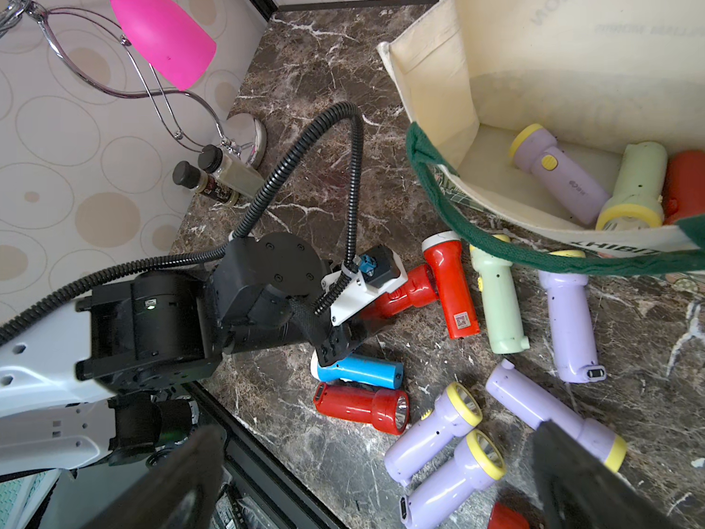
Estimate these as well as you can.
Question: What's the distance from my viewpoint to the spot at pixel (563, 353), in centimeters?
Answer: 29.5 centimeters or so.

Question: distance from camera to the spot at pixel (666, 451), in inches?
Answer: I'd estimate 10.5 inches.

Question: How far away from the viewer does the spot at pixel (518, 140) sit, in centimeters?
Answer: Roughly 34.8 centimeters from the viewpoint.

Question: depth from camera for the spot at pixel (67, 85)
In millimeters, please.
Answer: Estimated at 557 millimeters.

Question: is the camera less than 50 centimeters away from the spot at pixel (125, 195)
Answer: No

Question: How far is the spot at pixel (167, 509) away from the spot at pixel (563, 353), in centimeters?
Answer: I get 33.2 centimeters.

